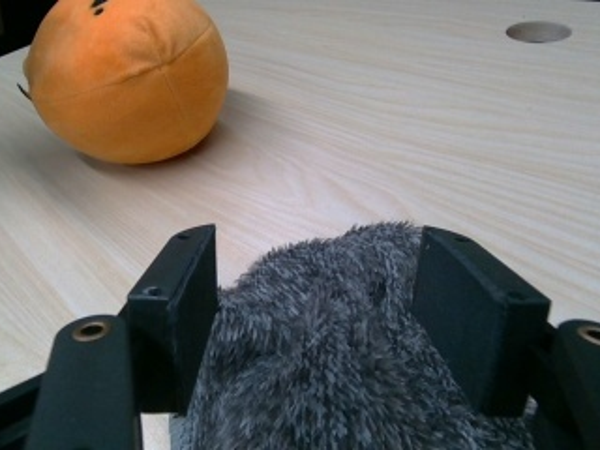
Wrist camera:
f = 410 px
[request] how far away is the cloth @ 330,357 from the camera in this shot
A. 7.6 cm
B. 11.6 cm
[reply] B. 11.6 cm
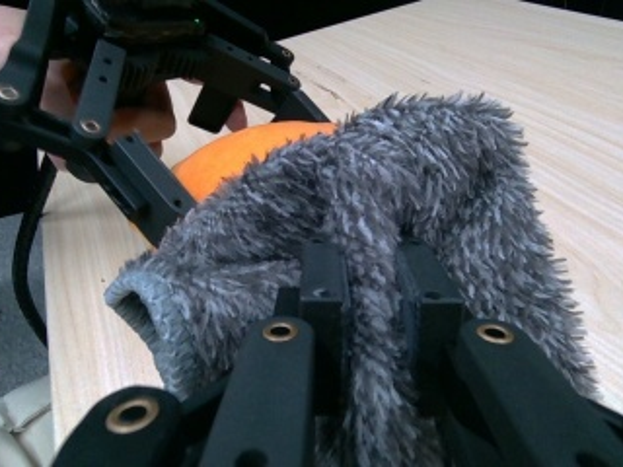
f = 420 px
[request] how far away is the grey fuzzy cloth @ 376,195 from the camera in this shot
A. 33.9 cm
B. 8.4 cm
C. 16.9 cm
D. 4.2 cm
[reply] B. 8.4 cm
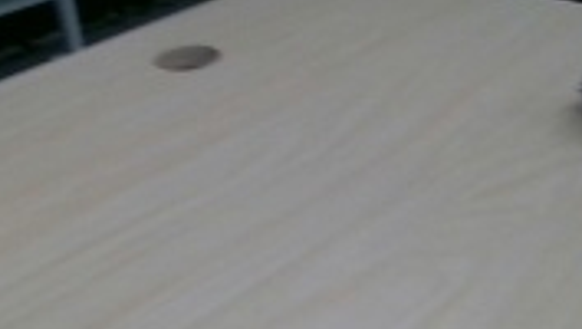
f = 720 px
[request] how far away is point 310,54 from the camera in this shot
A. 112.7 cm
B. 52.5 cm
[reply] B. 52.5 cm
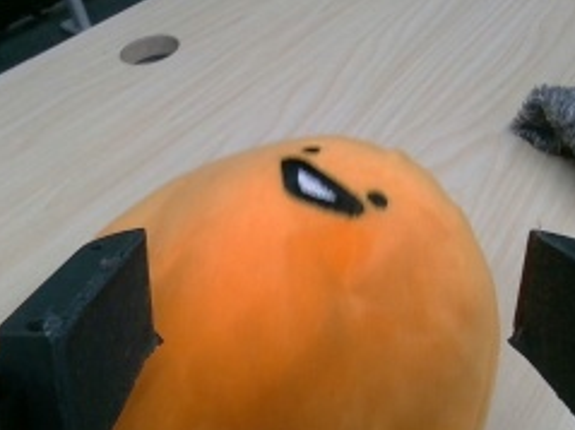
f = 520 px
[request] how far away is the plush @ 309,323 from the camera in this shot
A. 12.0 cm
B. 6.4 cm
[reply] A. 12.0 cm
